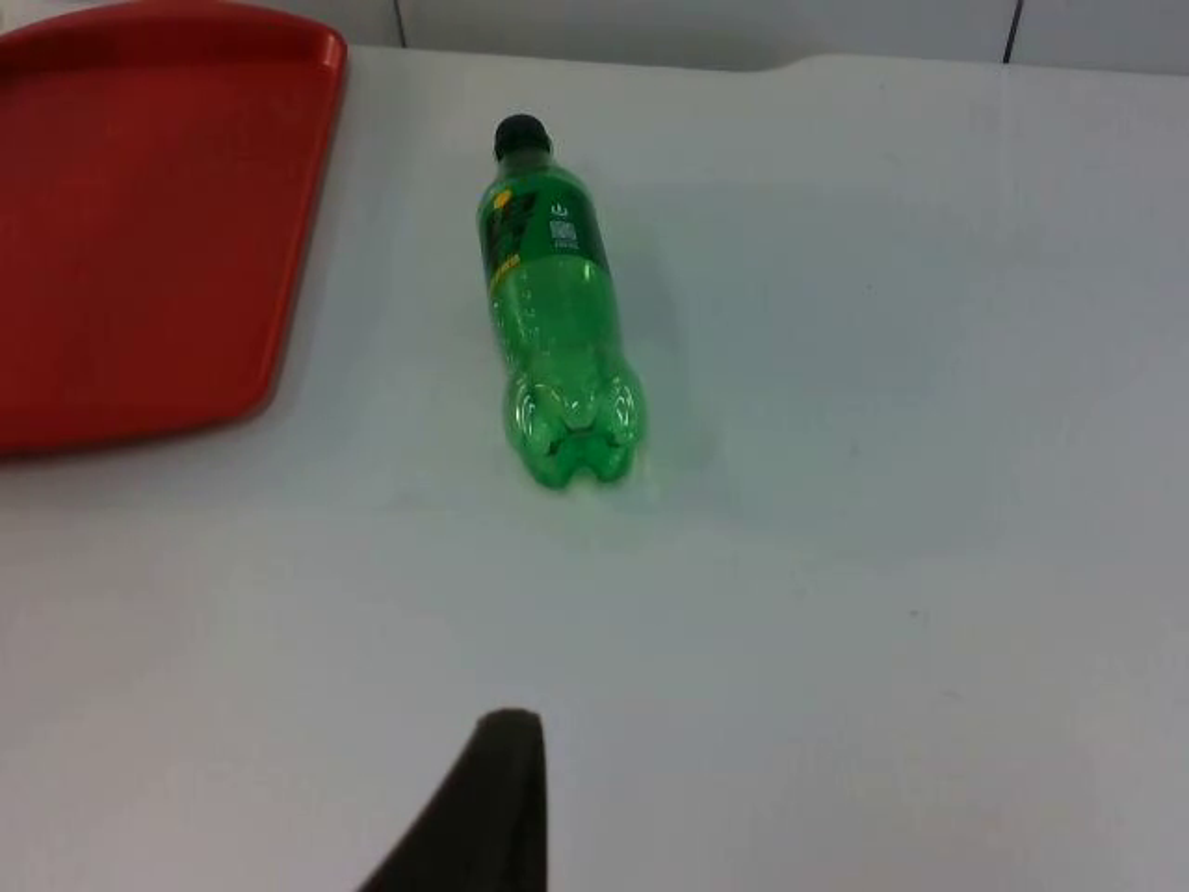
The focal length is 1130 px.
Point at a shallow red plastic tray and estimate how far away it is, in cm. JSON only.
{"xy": [149, 205], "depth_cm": 64.6}
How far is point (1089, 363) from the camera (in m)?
0.541
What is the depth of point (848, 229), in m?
0.614
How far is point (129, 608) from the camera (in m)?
0.477
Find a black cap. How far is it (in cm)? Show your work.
Position in the image: (522, 136)
Endpoints: (494, 139), (545, 131)
Size in pixels = √((545 − 494)² + (139 − 131)²) = 52 px
Physical size ≈ 2.8 cm
Distance from the camera = focal length × physical size ÷ size in pixels = 1130 × 2.8 ÷ 52 = 60.8 cm
